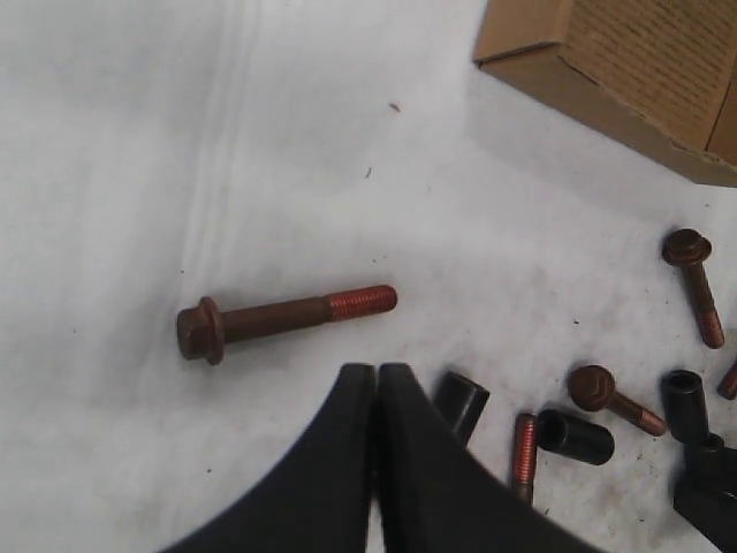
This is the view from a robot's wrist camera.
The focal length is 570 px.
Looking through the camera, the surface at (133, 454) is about 17.4 cm away.
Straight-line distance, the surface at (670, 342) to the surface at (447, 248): 14.9 cm.
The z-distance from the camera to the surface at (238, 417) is 18.8 cm.
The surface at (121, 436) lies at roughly 17.2 cm from the camera.
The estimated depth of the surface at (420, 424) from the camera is 9.0 cm.
